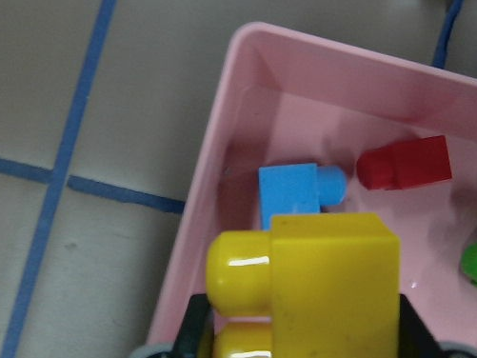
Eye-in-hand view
The red block at (411, 163): left or right of the hand? Looks like right.
How far off are the gripper fingertips from the light-blue block at (295, 188)? Round it. The fingertips are 13 cm from the light-blue block at (295, 188).
8.6 cm forward along the gripper axis — would that still leave it short of the red block at (411, 163)? Write 1 for yes and 0 for no. 1
In the eye-in-hand camera, how far vertically is the red block at (411, 163) from the gripper's approach line? Round it. Approximately 3 cm up.
